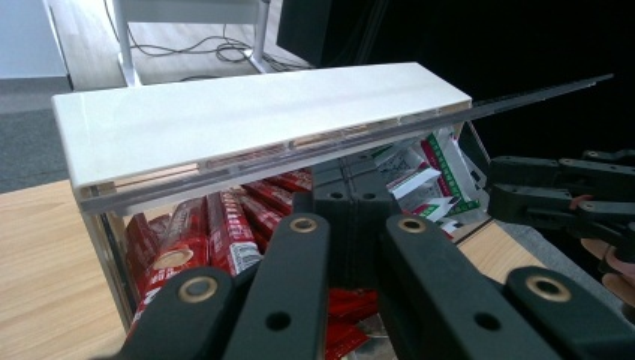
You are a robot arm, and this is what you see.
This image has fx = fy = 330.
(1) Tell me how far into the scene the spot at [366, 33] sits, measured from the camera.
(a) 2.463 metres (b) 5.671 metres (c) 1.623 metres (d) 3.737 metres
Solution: c
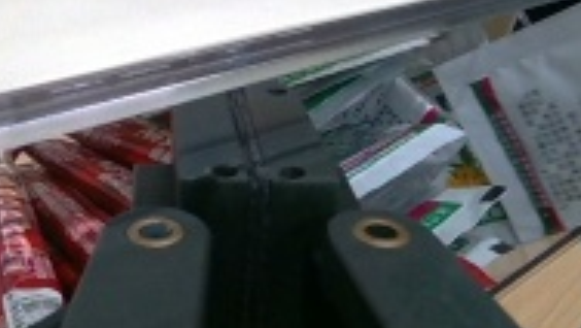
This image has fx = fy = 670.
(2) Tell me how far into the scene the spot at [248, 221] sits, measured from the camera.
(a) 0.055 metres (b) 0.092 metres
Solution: b
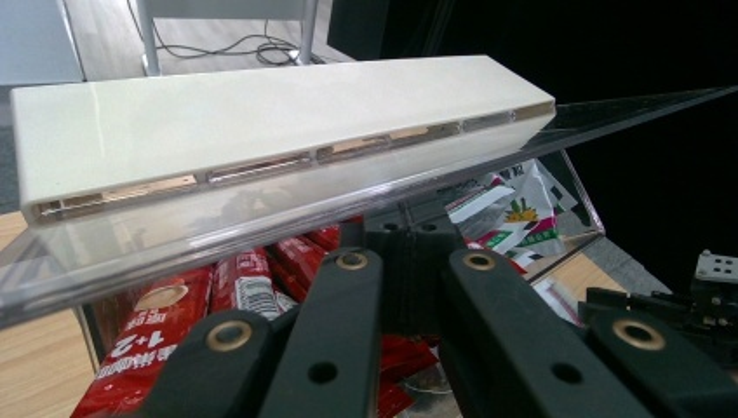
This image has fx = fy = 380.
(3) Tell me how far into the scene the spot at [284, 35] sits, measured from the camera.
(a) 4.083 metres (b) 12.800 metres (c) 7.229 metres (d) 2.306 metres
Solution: d
